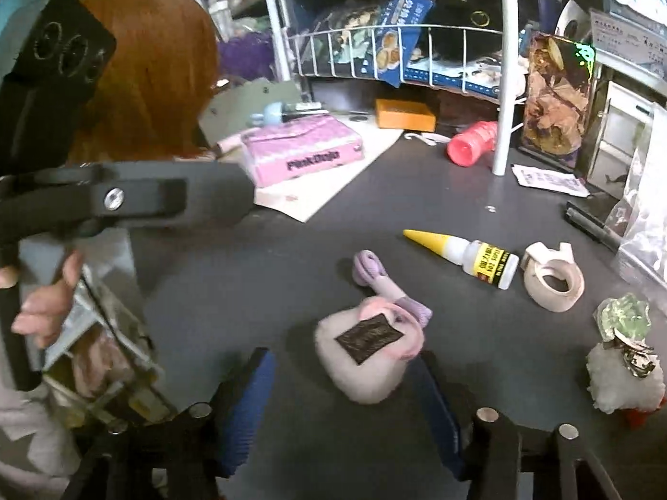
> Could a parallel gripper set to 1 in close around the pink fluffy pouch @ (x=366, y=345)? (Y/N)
N
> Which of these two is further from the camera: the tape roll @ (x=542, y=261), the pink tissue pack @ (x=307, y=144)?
pink tissue pack
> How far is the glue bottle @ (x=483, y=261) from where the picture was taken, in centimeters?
15.5
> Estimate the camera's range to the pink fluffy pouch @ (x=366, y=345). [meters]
0.129
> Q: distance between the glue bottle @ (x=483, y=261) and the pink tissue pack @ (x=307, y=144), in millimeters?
187
